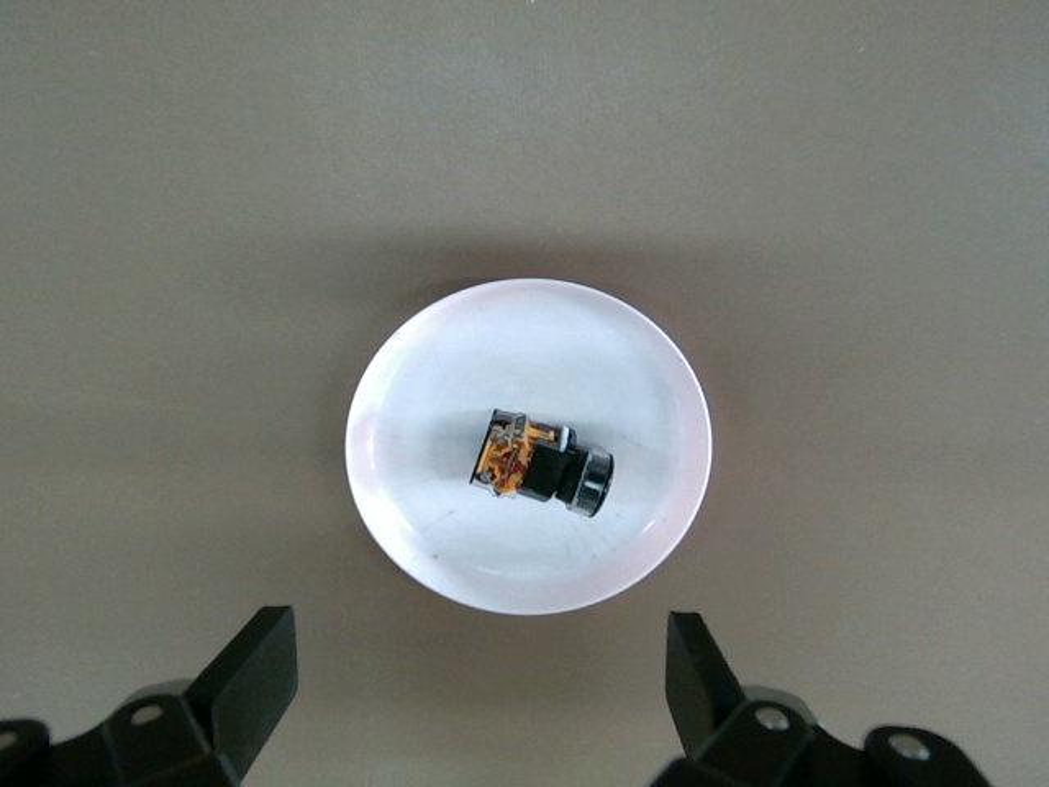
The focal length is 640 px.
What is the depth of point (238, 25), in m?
0.27
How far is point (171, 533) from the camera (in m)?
0.35
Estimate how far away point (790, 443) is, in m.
0.34
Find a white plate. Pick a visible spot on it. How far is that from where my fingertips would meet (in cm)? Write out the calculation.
Where the fingertips would meet: at (486, 627), depth: about 16.4 cm
White plate: at (551, 351), depth: about 31.9 cm
Forward = object depth - fingertip depth = 31.9 - 16.4 = 15.5 cm
Right of the fingertips: about 2.2 cm
Down from the fingertips: about -8.2 cm
Distance = sqrt(forward^2 + right^2 + down^2) = sqrt(15.5^2 + 2.2^2 + (-8.2)^2) = 17.7 cm
